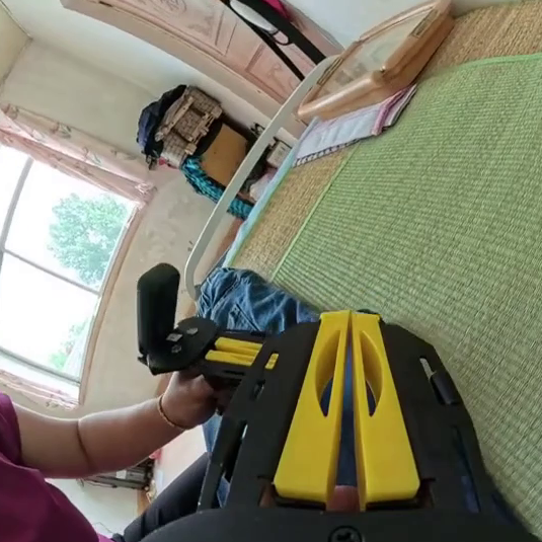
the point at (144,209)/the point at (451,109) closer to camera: The point at (451,109).
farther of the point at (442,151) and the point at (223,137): The point at (223,137).
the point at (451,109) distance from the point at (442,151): 0.10 m.
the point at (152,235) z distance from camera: 3.12 m.
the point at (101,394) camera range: 3.40 m.
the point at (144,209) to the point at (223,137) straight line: 1.24 m.
